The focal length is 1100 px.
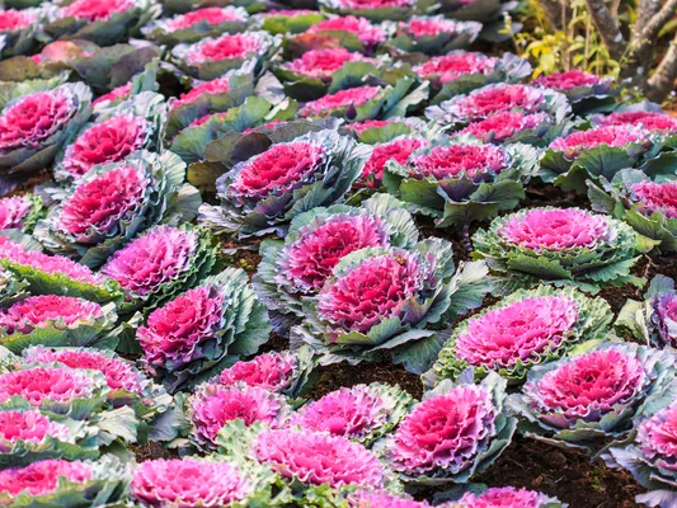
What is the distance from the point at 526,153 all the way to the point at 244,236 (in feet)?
3.03

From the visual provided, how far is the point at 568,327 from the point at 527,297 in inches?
7.5

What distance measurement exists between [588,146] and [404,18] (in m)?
1.94

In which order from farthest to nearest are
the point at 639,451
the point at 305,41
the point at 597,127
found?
the point at 305,41
the point at 597,127
the point at 639,451

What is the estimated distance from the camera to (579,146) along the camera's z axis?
11.4 ft

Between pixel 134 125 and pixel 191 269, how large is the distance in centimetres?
87

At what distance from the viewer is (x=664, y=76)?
5046mm

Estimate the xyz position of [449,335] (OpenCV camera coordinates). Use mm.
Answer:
(286, 212, 2844)

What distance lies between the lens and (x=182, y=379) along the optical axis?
2.96 m

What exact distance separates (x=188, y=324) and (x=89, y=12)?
8.72 ft

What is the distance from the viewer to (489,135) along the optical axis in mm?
3637

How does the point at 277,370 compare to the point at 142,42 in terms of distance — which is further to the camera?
the point at 142,42

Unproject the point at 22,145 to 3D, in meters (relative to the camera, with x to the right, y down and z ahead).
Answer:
(-1.17, -0.40, 4.05)

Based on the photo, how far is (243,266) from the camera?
355 centimetres

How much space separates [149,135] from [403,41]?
55.6 inches

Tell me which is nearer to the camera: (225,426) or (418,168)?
(225,426)

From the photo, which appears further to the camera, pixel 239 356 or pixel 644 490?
pixel 239 356

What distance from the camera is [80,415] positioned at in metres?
2.39

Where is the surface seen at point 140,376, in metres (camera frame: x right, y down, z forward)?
(-0.49, 0.30, 2.69)

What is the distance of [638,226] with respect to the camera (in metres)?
3.06

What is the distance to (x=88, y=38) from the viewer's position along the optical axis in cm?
499

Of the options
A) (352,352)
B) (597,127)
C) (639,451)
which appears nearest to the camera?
(639,451)

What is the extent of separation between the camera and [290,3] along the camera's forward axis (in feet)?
18.1
